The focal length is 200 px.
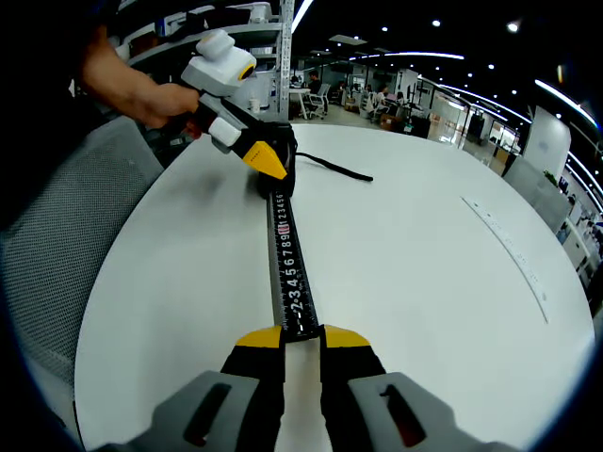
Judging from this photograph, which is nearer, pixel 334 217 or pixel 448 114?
pixel 334 217

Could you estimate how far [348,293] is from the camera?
0.156 meters

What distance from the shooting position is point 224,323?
0.129 meters

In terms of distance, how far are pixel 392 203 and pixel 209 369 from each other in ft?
0.911

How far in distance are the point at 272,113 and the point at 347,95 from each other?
16.667 feet

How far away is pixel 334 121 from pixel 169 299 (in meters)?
4.293

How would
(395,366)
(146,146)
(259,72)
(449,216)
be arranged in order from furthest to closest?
(259,72) > (146,146) > (449,216) > (395,366)

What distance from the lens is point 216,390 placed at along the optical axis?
47 mm

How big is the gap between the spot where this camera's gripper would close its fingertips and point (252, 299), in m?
0.050

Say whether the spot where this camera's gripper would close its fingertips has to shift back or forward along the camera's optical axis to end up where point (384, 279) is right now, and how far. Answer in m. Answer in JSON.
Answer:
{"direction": "forward", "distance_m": 0.041}

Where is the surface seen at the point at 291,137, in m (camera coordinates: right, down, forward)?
(-0.016, -0.111, 0.215)

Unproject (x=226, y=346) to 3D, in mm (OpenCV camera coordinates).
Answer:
(-55, 80, 117)

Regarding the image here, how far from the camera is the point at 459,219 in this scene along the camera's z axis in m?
0.244

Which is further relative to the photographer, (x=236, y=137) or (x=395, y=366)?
(x=236, y=137)

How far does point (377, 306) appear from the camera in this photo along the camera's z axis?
0.147 meters

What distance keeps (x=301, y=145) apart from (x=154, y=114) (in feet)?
1.009

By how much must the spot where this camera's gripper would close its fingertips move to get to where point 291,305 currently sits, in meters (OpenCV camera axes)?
(-0.013, -0.013, 0.001)

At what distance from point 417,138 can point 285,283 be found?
76.2cm

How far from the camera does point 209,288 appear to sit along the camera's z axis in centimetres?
15.0

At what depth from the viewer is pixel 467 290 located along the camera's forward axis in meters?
0.153

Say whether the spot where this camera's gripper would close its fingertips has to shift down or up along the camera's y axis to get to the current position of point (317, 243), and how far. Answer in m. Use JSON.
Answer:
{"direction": "up", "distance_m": 0.052}

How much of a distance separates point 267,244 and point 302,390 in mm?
133

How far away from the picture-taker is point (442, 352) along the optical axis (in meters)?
0.111

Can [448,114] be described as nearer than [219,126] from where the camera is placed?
No

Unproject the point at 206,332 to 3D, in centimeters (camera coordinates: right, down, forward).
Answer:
(-7.3, 7.4, 12.1)

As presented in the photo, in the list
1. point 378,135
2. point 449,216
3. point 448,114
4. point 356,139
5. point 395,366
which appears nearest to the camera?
point 395,366

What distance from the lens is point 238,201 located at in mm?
241
